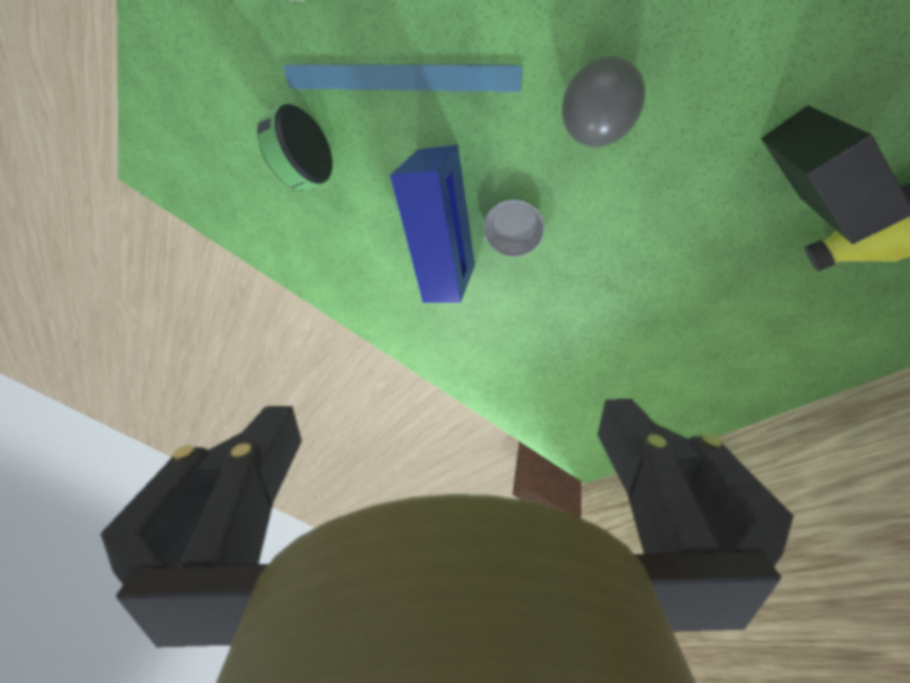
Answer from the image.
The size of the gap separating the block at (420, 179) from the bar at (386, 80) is 53 millimeters.
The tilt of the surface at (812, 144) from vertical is 0°.
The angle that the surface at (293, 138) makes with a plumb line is 0°.
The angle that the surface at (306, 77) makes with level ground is 0°.
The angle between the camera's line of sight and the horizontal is 46°.
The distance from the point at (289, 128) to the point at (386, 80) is 116 millimeters.
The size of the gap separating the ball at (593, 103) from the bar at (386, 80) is 49 millimeters.
